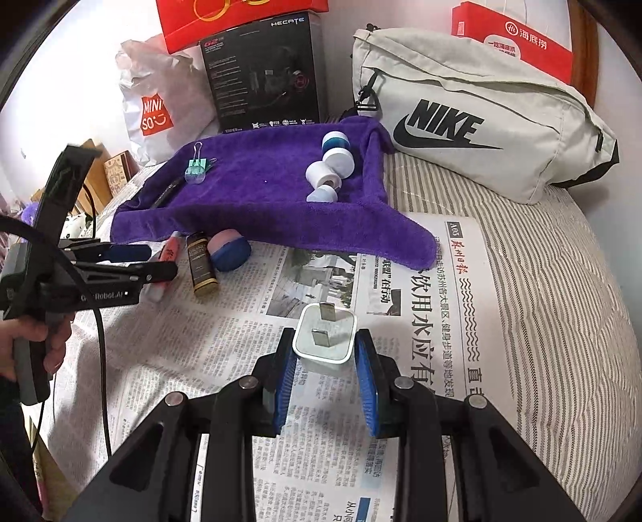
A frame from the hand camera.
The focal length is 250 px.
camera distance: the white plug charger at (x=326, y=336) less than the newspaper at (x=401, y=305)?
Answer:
yes
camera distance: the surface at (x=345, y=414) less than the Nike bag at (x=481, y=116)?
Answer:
yes
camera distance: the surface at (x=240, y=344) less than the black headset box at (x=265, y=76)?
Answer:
yes
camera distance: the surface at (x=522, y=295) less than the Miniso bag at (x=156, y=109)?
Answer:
yes
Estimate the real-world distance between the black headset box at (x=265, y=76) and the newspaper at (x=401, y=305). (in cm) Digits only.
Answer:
43.1
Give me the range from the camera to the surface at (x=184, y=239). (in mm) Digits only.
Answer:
242
